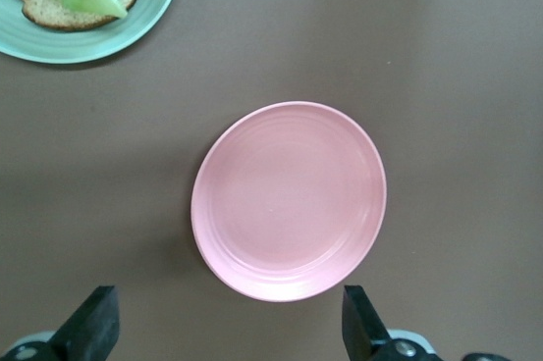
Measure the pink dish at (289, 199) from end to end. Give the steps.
Real span ≈ 19.9 cm
Opposite edges: (288, 102), (288, 301)
Apparent span = 301 − 102 = 199 px
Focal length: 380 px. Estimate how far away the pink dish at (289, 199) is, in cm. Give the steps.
Distance = focal length × real span ÷ apparent span = 380 × 19.9 ÷ 199 = 38.0 cm
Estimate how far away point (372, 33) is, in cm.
38.7
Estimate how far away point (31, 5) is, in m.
0.287
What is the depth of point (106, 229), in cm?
34.5
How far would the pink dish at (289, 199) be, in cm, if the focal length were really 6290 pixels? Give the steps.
Distance = focal length × real span ÷ apparent span = 6290 × 19.9 ÷ 199 = 629.0 cm
